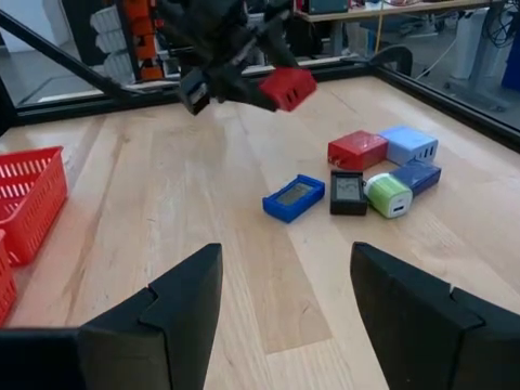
Along where the gripper points, the separation between its tips and the red block @ x=356, y=151 is 29.4 centimetres.
The horizontal offset in the image from the tool tip to the blue block @ x=413, y=145 is 17.0 centimetres right.
Along where the gripper points, the separation between its tips and the blue block @ x=413, y=145 is 29.3 centimetres.
